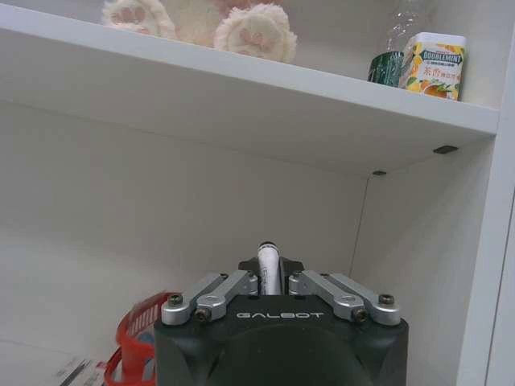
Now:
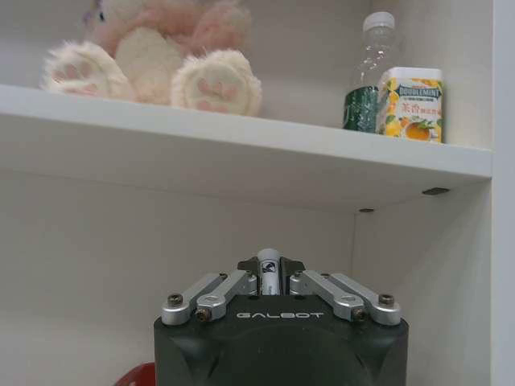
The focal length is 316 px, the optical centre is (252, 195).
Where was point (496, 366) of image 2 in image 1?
[475, 290]
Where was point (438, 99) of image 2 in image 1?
[459, 65]
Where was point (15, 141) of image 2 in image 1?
[73, 75]
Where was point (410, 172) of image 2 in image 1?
[424, 125]
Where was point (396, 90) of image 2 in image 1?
[420, 54]
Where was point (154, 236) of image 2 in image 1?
[180, 182]
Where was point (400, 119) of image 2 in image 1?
[420, 81]
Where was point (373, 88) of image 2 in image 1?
[399, 54]
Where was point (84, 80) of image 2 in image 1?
[137, 23]
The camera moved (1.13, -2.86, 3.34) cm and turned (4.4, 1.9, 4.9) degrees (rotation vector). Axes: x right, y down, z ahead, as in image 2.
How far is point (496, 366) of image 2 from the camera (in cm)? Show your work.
Same point in image 1: (475, 290)
Lens distortion: small
Without the rotation = (475, 290) rotated by (-4.4, -1.9, -4.9) degrees = (473, 295)
Disparity in y = 295 - 366 = -71 px
Pixels from centre = 295 - 195 = 100 px
Depth = (focal length * move down - pixels from centre * move ahead) / disparity = (316 * (-2.86) - 100 * 3.34) / (-71) = (-903.76 - 334) / (-71) = -1237.76 / (-71) = 17.4 cm
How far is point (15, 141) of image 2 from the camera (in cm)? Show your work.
Same point in image 1: (73, 75)
Lens distortion: small
Without the rotation = (73, 75) rotated by (-4.4, -1.9, -4.9) degrees = (55, 116)
Disparity in x = 55 - 15 = 40 px
Pixels from centre = 55 - 252 = -197 px
Depth = (focal length * move right - pixels from centre * move ahead) / disparity = (316 * 1.13 - (-197) * 3.34) / 40 = (357.08 - (-657.98)) / 40 = 1015.06 / 40 = 25.4 cm
